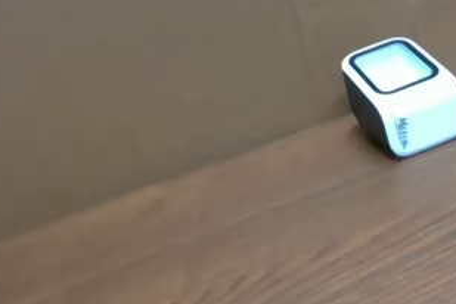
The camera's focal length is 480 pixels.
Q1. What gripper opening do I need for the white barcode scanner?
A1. around 11.0 cm

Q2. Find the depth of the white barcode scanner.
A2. around 48.3 cm

